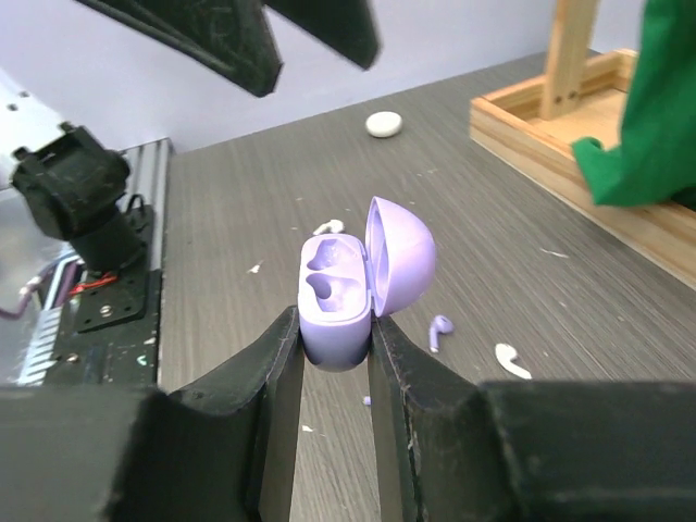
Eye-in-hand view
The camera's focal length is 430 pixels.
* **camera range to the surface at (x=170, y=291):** 443 millimetres
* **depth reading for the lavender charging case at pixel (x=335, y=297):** 120 millimetres
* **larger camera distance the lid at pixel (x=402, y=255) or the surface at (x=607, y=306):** the surface at (x=607, y=306)
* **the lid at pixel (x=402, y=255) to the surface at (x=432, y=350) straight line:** 244 millimetres
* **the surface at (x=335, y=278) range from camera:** 123 millimetres
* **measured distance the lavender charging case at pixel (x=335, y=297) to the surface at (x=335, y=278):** 6 millimetres
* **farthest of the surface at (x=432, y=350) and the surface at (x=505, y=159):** the surface at (x=505, y=159)
